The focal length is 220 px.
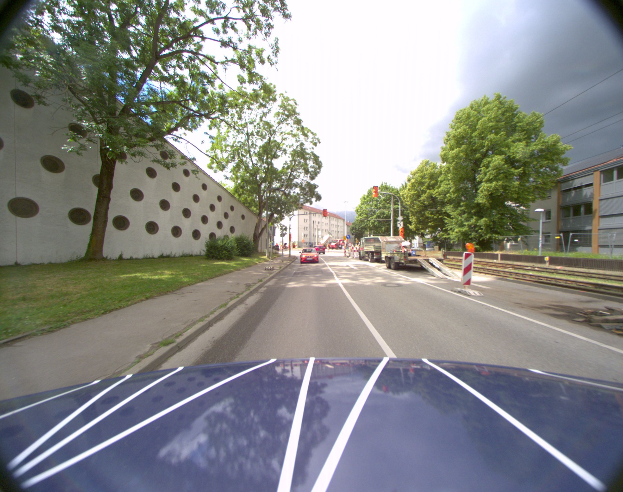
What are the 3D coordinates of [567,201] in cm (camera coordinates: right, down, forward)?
(2580, -477, 2214)

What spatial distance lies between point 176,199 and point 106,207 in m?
6.53

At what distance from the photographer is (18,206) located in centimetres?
1052

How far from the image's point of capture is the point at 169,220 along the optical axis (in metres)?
17.6

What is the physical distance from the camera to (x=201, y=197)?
20.6 meters

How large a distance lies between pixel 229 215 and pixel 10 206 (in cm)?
1510

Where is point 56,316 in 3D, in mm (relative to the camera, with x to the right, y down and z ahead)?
(-5440, 1432, 4642)

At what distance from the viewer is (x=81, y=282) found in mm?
7554

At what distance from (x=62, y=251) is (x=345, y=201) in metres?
50.3

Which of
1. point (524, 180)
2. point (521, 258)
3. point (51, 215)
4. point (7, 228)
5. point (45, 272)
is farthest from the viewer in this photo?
point (524, 180)

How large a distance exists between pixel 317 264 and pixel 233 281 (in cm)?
1006

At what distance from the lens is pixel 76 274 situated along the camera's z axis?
910 cm

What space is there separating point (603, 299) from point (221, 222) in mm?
25142

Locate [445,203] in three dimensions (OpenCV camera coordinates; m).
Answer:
(18.20, -6.18, 29.92)

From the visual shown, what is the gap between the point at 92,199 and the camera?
42.8 feet

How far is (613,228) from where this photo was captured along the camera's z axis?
1802cm

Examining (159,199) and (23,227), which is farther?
(159,199)

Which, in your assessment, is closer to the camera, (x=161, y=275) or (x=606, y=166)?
(x=161, y=275)

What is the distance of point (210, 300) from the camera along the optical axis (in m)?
6.50

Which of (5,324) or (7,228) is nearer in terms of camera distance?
(5,324)

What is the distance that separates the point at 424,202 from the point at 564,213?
1376cm

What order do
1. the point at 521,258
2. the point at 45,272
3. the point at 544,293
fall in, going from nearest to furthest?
the point at 544,293, the point at 45,272, the point at 521,258

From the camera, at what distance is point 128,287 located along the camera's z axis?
7191 mm
